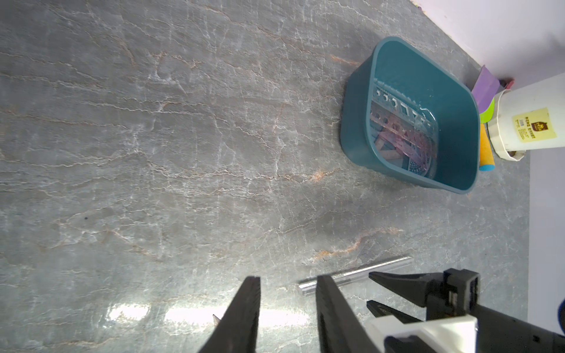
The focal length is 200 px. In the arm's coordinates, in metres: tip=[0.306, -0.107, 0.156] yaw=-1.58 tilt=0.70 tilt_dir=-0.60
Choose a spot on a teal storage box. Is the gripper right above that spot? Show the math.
Teal storage box: at (413, 78)
Where the gripper would land: (230, 234)
Gap right in the picture ≈ 0.270 m
Gap up in the picture ≈ 0.211 m
Picture right, in the arm's axes = (cos(yaw), sin(yaw)) = (cos(-1.58), sin(-1.58)) = (-0.009, -1.000)
Picture up, in the arm's axes = (-sin(yaw), cos(yaw)) = (1.000, -0.009)
Move = gap right × picture right + gap up × picture up = 0.270 × (-0.009, -1.000) + 0.211 × (1.000, -0.009) = (0.209, -0.272) m
Goal = tip + move = (0.306, -0.107) + (0.209, -0.272) = (0.515, -0.379) m
Distance to move = √(0.209² + (-0.272)²) = 0.343 m
Lined up (within 0.02 m)? 0.343 ≥ 0.02, so no
